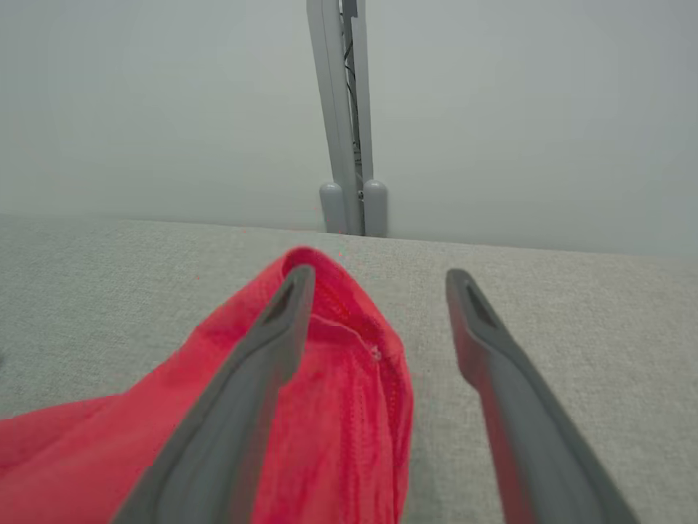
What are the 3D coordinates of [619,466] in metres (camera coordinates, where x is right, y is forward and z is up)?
(0.129, 0.154, -0.098)

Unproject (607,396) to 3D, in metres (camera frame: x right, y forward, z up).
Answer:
(0.140, 0.178, -0.073)

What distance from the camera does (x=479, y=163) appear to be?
490 mm

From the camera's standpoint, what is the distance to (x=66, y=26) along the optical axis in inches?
19.45

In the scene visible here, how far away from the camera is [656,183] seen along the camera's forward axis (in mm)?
434

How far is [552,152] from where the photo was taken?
0.448 meters

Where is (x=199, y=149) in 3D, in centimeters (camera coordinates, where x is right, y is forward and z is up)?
(-23.9, 58.8, 18.1)

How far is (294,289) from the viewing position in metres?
0.096

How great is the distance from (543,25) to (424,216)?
30.3 cm

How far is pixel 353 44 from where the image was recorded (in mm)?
428

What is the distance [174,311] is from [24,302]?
0.407 ft

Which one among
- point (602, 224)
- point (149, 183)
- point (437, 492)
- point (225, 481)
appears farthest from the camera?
point (149, 183)

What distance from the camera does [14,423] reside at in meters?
0.191

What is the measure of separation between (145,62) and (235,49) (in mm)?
144

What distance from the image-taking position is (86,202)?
76.2 cm

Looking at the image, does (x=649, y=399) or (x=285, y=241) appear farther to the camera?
(x=285, y=241)

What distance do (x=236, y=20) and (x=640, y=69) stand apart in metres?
0.475

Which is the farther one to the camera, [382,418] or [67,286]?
[67,286]

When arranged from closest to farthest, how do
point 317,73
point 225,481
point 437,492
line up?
point 225,481
point 437,492
point 317,73

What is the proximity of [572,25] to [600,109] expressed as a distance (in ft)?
0.347

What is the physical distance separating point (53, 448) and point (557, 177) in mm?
567

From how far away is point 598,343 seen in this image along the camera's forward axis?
0.662 feet

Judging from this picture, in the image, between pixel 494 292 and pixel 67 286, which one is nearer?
pixel 494 292
